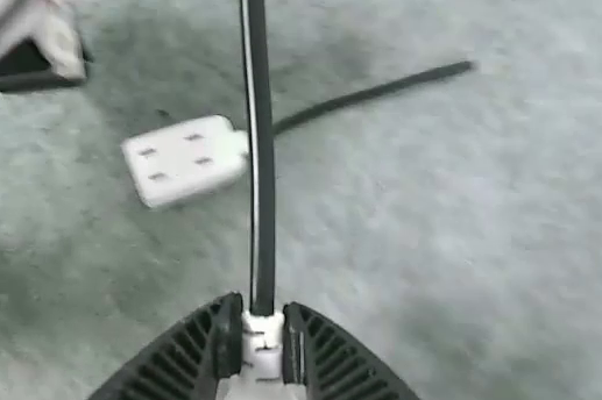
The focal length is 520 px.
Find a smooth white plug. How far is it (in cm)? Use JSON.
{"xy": [183, 161], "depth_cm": 24.1}
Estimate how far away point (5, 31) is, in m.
0.172
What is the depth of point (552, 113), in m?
0.285
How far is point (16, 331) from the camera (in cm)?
24.1
